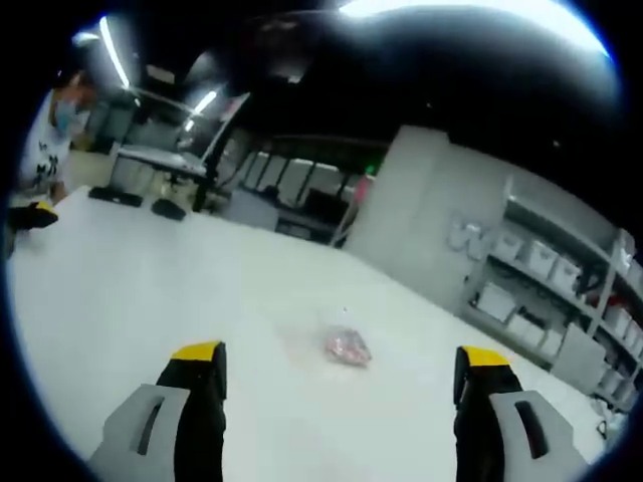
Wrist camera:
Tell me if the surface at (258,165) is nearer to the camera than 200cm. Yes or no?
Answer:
no
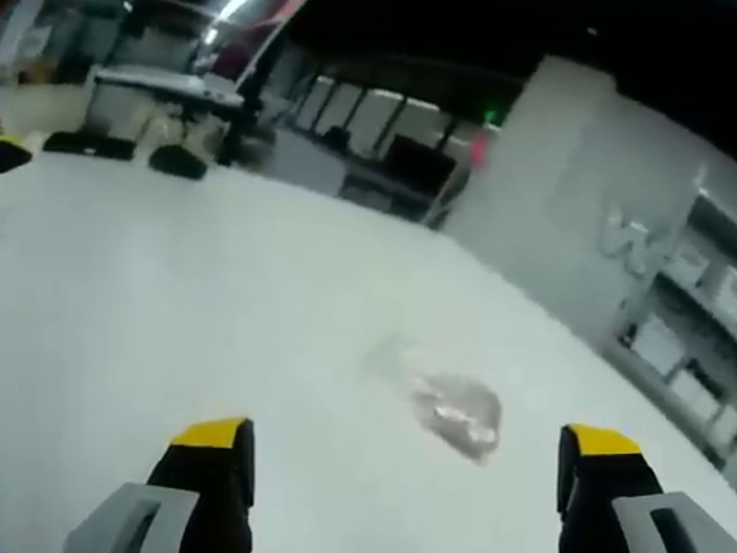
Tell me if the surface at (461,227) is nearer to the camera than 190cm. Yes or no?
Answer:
no
